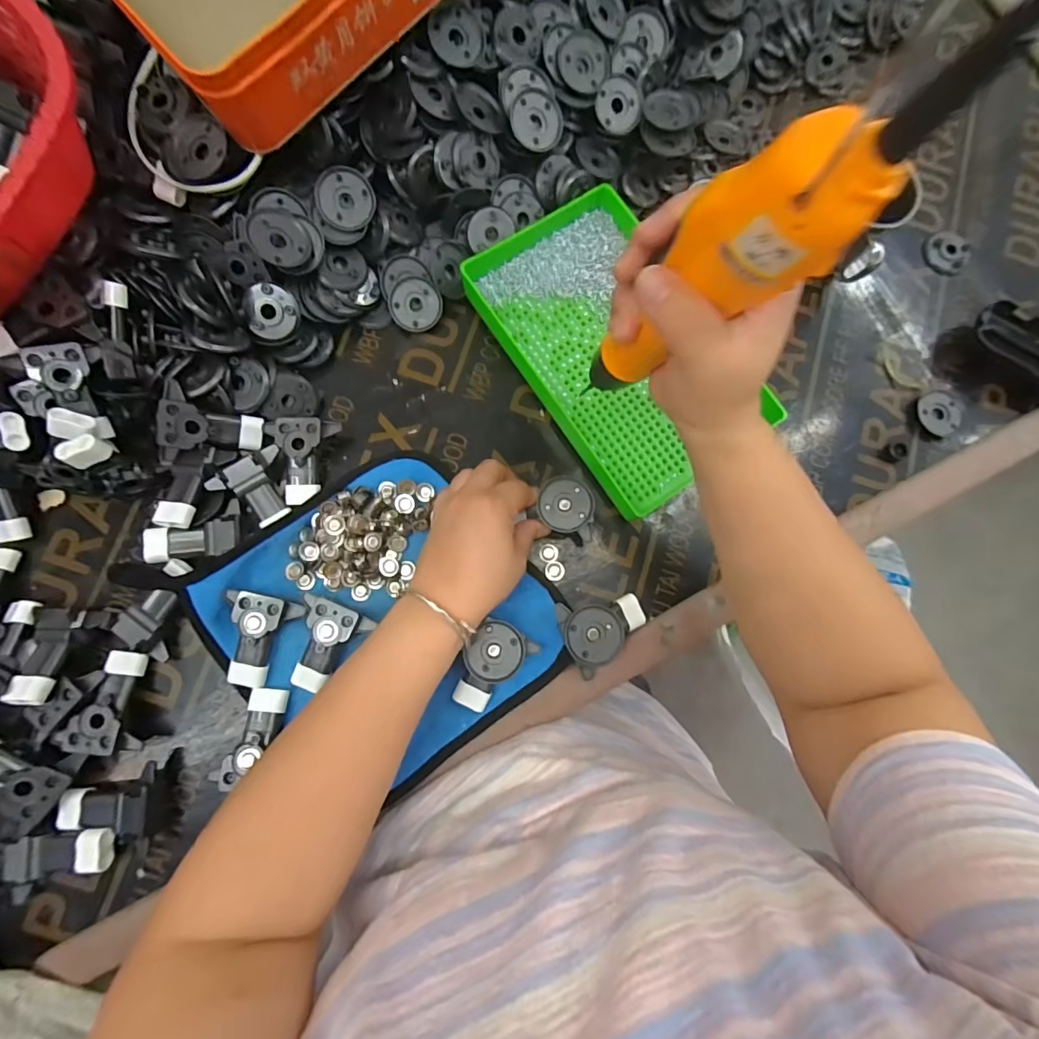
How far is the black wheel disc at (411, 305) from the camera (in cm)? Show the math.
Edge pixels: (414, 277), (414, 333)
True size ≈ 4.7 cm
Size in pixels = 333 - 277 = 56 px
Focal length ≈ 490 px
Distance = focal length * true size / size in pixels = 490 * 4.7 / 56 = 41.1 cm
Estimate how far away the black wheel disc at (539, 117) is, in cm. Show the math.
Edge pixels: (536, 89), (536, 153)
True size ≈ 5.1 cm
Size in pixels = 153 - 89 = 64 px
Distance = focal length * true size / size in pixels = 490 * 5.1 / 64 = 39.0 cm
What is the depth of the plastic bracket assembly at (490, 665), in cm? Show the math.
Edge pixels: (517, 630), (457, 704)
True size ≈ 6.9 cm
Size in pixels = sqrt((517 - 457)^2 + (704 - 630)^2) = 95 px
Distance = focal length * true size / size in pixels = 490 * 6.9 / 95 = 35.6 cm
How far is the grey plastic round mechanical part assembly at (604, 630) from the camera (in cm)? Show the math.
Edge pixels: (569, 655), (639, 601)
True size ≈ 6.6 cm
Size in pixels = sqrt((639 - 569)^2 + (655 - 601)^2) = 88 px
Distance = focal length * true size / size in pixels = 490 * 6.6 / 88 = 36.8 cm
